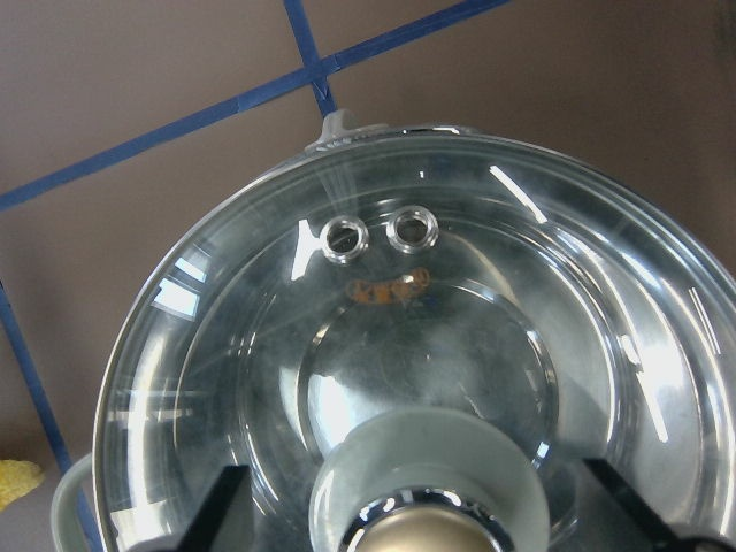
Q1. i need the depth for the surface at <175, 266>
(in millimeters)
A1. Its depth is about 190mm.

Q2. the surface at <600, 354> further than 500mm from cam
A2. no

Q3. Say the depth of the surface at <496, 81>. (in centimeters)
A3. About 30.3cm from the camera.

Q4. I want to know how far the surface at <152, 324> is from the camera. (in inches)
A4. About 7.6in.

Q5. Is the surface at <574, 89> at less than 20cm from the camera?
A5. no

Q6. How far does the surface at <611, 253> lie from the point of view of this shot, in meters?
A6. It's roughly 0.190m from the lens.

